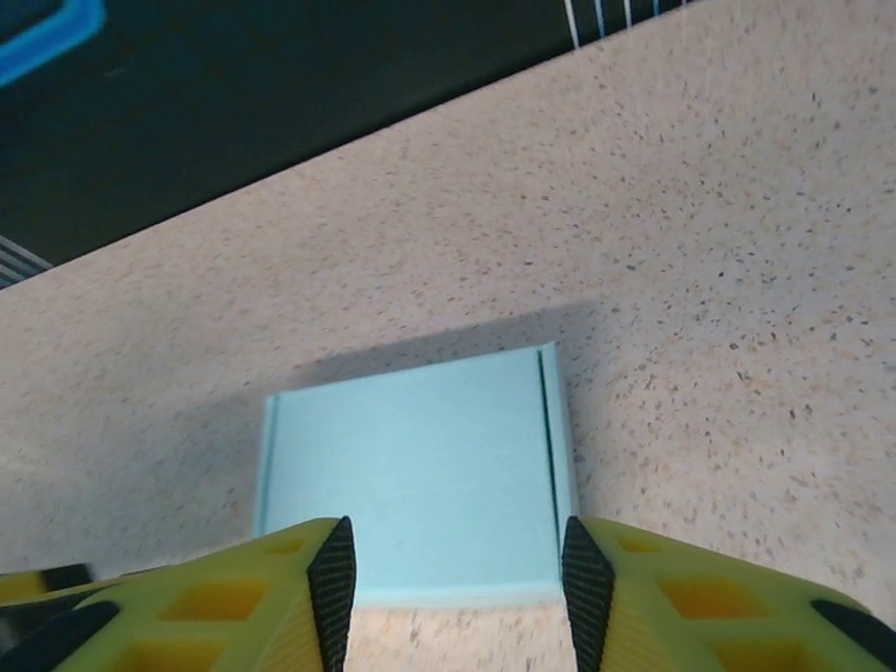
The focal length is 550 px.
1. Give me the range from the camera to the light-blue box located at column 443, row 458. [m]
0.243 meters
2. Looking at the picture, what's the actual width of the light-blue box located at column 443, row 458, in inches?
4.1 inches
